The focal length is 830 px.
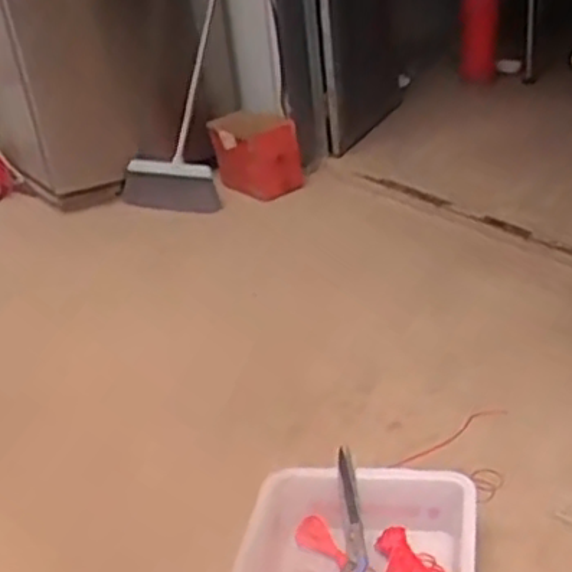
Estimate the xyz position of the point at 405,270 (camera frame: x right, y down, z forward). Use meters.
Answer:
(0.296, -0.038, 2.055)

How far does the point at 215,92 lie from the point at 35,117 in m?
0.556

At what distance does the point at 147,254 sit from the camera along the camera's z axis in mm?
2337

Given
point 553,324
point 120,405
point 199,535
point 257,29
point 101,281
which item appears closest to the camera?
point 199,535

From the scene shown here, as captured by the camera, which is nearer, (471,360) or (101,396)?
(471,360)

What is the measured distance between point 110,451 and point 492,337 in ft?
2.674

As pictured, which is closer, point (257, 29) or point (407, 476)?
point (407, 476)

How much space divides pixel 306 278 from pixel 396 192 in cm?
42.7

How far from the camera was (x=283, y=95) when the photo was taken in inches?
103.95

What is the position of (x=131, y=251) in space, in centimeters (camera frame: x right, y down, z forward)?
(-41.2, -8.6, 236.6)

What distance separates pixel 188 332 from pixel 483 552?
3.619 feet

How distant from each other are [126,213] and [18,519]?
52.09 inches

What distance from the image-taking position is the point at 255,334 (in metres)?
2.081

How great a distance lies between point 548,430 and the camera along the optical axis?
4.469ft

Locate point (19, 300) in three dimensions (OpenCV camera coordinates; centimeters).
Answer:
(-64.8, 4.4, 215.5)

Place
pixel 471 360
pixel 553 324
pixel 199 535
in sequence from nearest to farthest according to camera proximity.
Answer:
1. pixel 199 535
2. pixel 471 360
3. pixel 553 324

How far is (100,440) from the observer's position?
1.752 meters

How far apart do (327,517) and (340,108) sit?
183.7cm

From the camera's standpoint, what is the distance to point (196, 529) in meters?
1.361

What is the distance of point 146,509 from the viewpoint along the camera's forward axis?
146.2 cm

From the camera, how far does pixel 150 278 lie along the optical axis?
7.315 ft

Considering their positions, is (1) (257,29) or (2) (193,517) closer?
(2) (193,517)

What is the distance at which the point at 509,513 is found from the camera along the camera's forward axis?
1.187 meters
